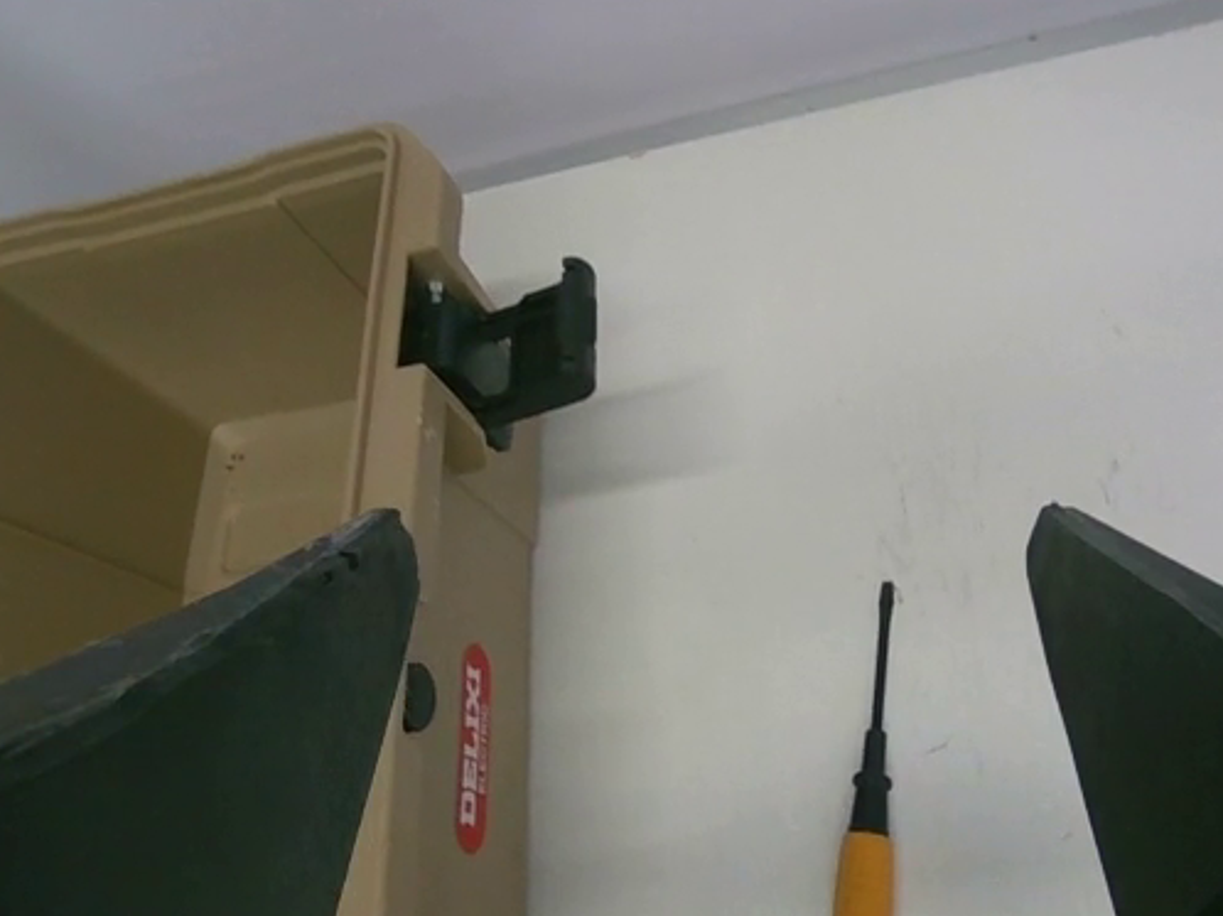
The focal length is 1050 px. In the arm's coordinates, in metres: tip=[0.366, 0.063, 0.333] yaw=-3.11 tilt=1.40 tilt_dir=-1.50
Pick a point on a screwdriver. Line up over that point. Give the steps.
Screwdriver: at (865, 850)
Where the gripper would land: (930, 825)
Error right in the picture ≈ -0.023 m
Error up in the picture ≈ -0.010 m
Picture right, in the arm's axes = (cos(yaw), sin(yaw)) = (cos(-3.11), sin(-3.11)) = (-1.000, -0.032)
Picture up, in the arm's axes = (-sin(yaw), cos(yaw)) = (0.032, -1.000)
Move = error right × picture right + error up × picture up = -0.023 × (-1.000, -0.032) + (-0.010) × (0.032, -1.000) = (0.023, 0.011) m
Goal = tip + move = (0.366, 0.063) + (0.023, 0.011) = (0.389, 0.074) m
Distance to move = √(0.023² + 0.011²) = 0.025 m
Lined up before moving (within 0.02 m)? 0.025 ≥ 0.02, so no
